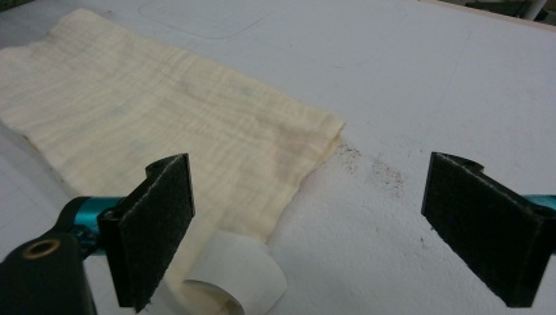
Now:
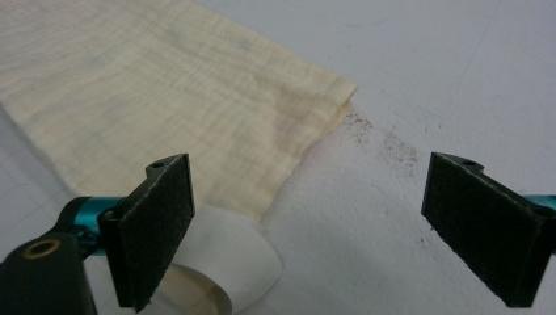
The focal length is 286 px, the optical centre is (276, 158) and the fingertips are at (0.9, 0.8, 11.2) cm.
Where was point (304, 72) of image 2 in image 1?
[299, 112]
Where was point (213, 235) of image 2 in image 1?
[225, 255]
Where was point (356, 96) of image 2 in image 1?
[345, 129]
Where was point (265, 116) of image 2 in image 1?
[266, 151]
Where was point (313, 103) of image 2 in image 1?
[307, 138]
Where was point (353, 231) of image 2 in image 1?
[348, 248]
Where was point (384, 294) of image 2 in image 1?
[379, 302]
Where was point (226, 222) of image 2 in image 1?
[236, 244]
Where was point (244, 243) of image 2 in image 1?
[253, 262]
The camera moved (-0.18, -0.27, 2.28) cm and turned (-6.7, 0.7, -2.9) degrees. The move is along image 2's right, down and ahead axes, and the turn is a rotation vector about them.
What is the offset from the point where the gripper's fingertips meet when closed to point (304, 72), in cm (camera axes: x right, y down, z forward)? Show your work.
Same point in image 1: (299, 112)
Lens distortion: small
With the camera's turn undone = (299, 112) rotated by (6.7, -0.7, 2.9) degrees = (299, 78)
Shift in y = 78 - 72 = 6 px, too small to triangulate
Estimated depth ~ 19.4 cm
Right of the camera = (x - centre x) * depth / focal length = (304 - 276) * 19.4 / 286 = 1.9 cm
Down from the camera = (y - centre y) * depth / focal length = (72 - 158) * 19.4 / 286 = -5.8 cm
From the fingertips = (right, down, depth) - fingertips = (1.9, -5.8, 19.4) - (0.9, 0.8, 11.2) = (1.0, -6.6, 8.2) cm
Would the fingertips close on that exact spot? no
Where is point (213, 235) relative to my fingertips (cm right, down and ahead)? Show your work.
Same point in image 1: (225, 255)
Lens distortion: small
With the camera's turn undone = (225, 255) rotated by (6.7, -0.7, 2.9) degrees = (219, 216)
Shift in y = 216 - 235 = -19 px
Pixels from centre = 216 - 158 = 58 px
Depth = (focal length * move down - pixels from centre * move ahead) / shift = (286 * (-0.27) - 58 * 2.28) / (-19) = (-77.22 - 132.24) / (-19) = -209.46 / (-19) = 11.0 cm
Right of the camera = (x - centre x) * depth / focal length = (213 - 276) * 11.0 / 286 = -2.4 cm
Down from the camera = (y - centre y) * depth / focal length = (235 - 158) * 11.0 / 286 = 3.0 cm
From the fingertips = (right, down, depth) - fingertips = (-2.4, 3.0, 11.0) - (0.9, 0.8, 11.2) = (-3.3, 2.2, -0.2) cm
Would the fingertips close on that exact spot? no
